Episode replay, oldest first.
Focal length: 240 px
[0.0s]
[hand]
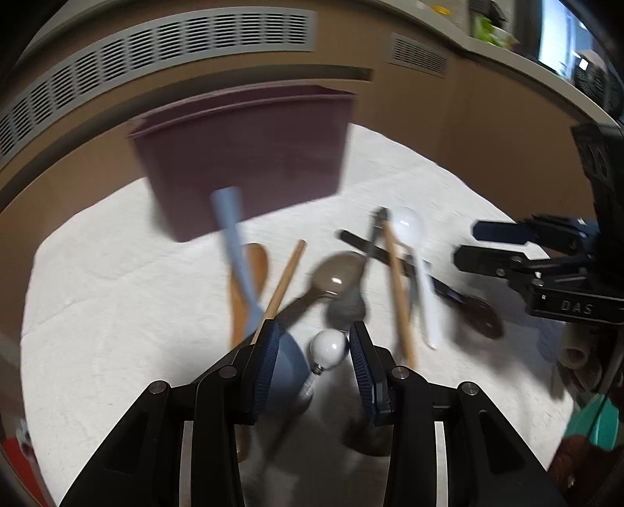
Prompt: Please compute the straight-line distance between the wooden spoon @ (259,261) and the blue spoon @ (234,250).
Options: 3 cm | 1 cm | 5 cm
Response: 3 cm

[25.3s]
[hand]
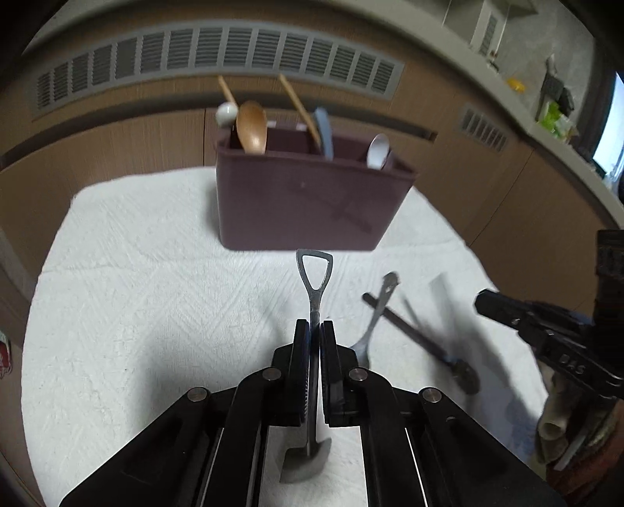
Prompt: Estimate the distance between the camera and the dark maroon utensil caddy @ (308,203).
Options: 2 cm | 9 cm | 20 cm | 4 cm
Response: 20 cm

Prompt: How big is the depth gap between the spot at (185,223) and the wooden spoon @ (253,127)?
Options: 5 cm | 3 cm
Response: 5 cm

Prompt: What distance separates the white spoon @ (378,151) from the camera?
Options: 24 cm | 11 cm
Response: 24 cm

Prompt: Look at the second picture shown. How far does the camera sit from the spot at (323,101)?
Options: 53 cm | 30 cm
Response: 30 cm

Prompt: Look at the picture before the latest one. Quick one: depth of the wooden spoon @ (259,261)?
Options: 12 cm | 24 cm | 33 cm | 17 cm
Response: 17 cm

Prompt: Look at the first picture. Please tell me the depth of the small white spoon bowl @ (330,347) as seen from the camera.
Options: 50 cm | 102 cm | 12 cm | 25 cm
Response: 12 cm

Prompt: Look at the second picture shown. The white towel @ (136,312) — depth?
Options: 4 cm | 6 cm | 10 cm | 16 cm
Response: 16 cm

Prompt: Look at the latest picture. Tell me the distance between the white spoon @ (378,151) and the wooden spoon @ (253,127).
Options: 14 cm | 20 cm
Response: 14 cm

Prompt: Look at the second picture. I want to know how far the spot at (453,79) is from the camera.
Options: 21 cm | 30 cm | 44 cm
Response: 30 cm

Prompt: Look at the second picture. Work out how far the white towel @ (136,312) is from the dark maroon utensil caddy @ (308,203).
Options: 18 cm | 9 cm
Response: 18 cm

